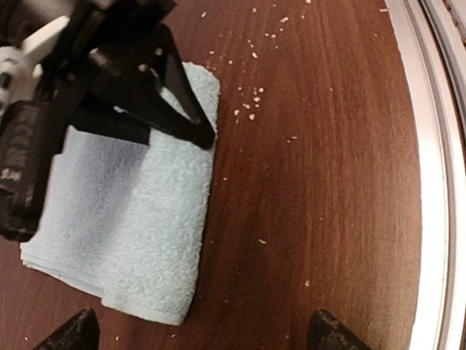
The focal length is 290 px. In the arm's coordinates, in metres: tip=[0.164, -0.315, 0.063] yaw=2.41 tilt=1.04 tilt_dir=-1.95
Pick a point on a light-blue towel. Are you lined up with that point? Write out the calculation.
Light-blue towel: pixel (113, 186)
Where the gripper would land if lowered vertically: (254, 327)
Error right in the image ≈ -0.106 m
Error up in the image ≈ 0.105 m
Image right, in the arm's axes = (cos(yaw), sin(yaw)) = (cos(2.41), sin(2.41)) = (-0.744, 0.668)
Image up, in the arm's axes = (-sin(yaw), cos(yaw)) = (-0.668, -0.744)
Move = error right · image right + error up · image up = -0.106 · (-0.744, 0.668) + 0.105 · (-0.668, -0.744) = (0.009, -0.149) m
New position = tip + move = (0.164, -0.315) + (0.009, -0.149) = (0.173, -0.464) m
Distance to move = √(0.009² + (-0.149)²) = 0.149 m
Lined up (within 0.02 m)? 0.149 ≥ 0.02, so no
